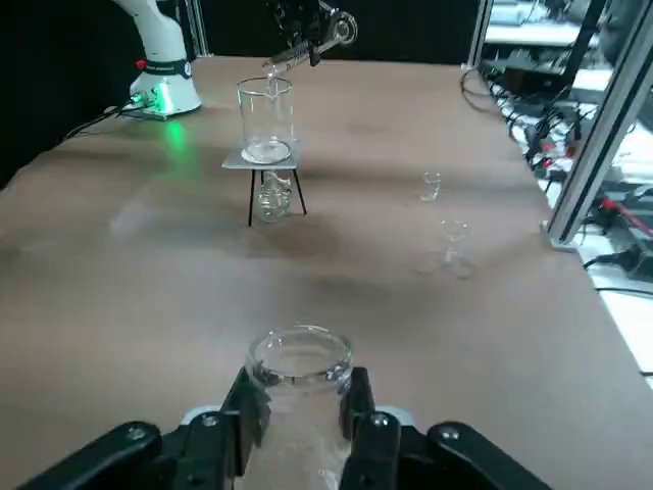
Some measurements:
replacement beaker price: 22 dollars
What's the distance to the spot at pixel [199, 69] from the camera position?
About 61.7 in.

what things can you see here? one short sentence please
there's a beaker on a small stand, some other clear glassware, a white robot arm, black grippers, cables and a metal frame.

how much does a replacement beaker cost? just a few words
22 dollars

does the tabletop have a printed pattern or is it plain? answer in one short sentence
it's a plain brownish surface with no printed pattern, just some soft reflections.

Give the depth of the point @ [302, 388] relative to the camera.
About 5.1 in.

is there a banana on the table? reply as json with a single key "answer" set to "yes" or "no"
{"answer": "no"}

